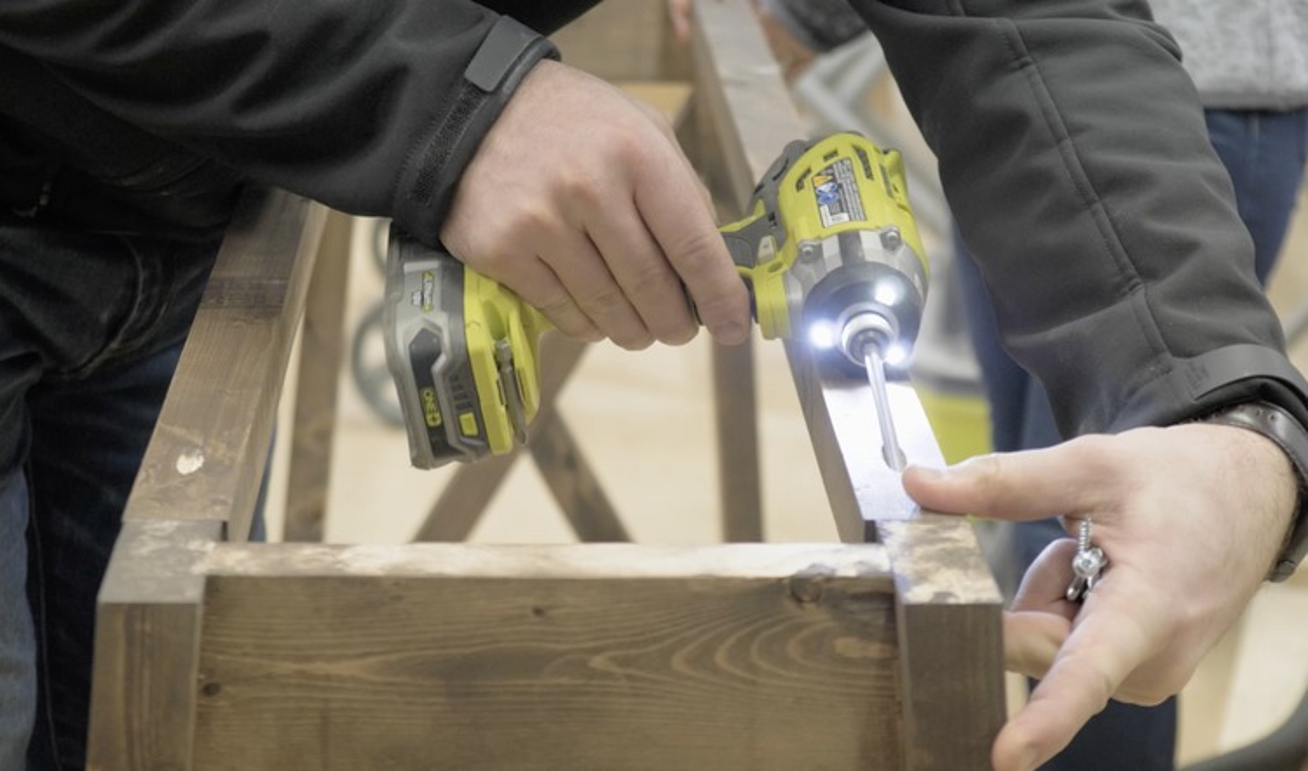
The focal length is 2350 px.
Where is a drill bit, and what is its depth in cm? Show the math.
Pixel: (872, 360)
Edge pixels: (860, 307), (897, 470)
Apparent size = sqrt((897 - 860)^2 + (470 - 307)^2) = 167 px
Actual size ≈ 6.9 cm
Depth = focal length * actual size / apparent size = 2350 * 6.9 / 167 = 97.1 cm
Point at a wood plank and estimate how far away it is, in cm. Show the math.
Pixel: (232, 368)
Edge pixels: (183, 518), (288, 194)
Apparent size = sqrt((288 - 183)^2 + (518 - 194)^2) = 341 px
Actual size ≈ 13.6 cm
Depth = focal length * actual size / apparent size = 2350 * 13.6 / 341 = 93.7 cm
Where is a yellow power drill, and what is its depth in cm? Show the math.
Pixel: (782, 253)
Edge pixels: (389, 368), (918, 238)
Apparent size = sqrt((918 - 389)^2 + (368 - 238)^2) = 545 px
Actual size ≈ 23.1 cm
Depth = focal length * actual size / apparent size = 2350 * 23.1 / 545 = 99.6 cm
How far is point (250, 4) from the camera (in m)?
0.91
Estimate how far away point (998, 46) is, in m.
1.02
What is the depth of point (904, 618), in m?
0.81
